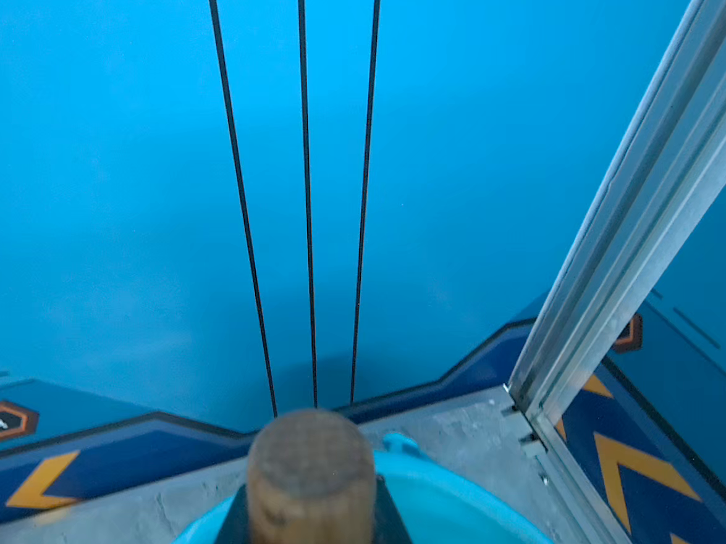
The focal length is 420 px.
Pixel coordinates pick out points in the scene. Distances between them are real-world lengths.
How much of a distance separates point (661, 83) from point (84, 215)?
0.338 m

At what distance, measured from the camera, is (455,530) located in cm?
19.9

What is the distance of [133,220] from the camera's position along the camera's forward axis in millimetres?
209

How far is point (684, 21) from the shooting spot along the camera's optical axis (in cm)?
25.3

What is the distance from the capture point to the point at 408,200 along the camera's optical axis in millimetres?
267

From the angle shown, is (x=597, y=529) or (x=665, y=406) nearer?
(x=665, y=406)

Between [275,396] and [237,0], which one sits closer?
[237,0]

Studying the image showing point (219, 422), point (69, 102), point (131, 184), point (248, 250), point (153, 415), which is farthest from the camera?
point (219, 422)

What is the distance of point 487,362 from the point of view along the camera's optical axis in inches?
16.92

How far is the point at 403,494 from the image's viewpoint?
7.81 inches

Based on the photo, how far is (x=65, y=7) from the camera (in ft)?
0.482

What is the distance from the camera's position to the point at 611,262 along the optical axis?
0.339 meters

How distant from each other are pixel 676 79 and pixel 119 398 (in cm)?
40.9

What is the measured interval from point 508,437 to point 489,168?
0.248 m

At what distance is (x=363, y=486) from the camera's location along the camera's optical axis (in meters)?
0.068

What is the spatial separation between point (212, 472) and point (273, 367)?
12.0 cm

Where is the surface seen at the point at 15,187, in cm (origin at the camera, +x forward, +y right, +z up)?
(17.8, -16.4, 3.7)

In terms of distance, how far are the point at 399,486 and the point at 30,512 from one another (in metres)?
0.353

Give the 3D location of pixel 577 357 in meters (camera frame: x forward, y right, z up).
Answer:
(0.402, 0.190, -0.072)

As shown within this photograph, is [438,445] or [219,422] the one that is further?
[438,445]

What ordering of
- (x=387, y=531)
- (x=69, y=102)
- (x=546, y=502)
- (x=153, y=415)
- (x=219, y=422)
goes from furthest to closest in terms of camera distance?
(x=546, y=502) → (x=219, y=422) → (x=153, y=415) → (x=69, y=102) → (x=387, y=531)

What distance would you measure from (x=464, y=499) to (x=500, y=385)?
295 millimetres

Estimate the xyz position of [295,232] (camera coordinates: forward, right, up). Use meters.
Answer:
(0.252, -0.043, 0.023)
